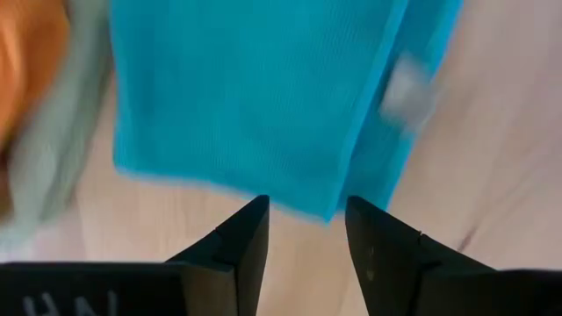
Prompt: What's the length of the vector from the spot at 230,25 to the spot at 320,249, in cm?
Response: The distance is about 12.8 cm.

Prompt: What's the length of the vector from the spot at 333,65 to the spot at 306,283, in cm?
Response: The distance is about 13.0 cm.

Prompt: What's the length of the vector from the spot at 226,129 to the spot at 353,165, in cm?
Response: The distance is about 6.6 cm.

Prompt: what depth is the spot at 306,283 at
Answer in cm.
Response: I'd say 17.8 cm.

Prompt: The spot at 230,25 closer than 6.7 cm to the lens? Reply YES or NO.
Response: NO

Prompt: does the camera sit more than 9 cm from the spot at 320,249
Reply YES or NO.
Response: YES

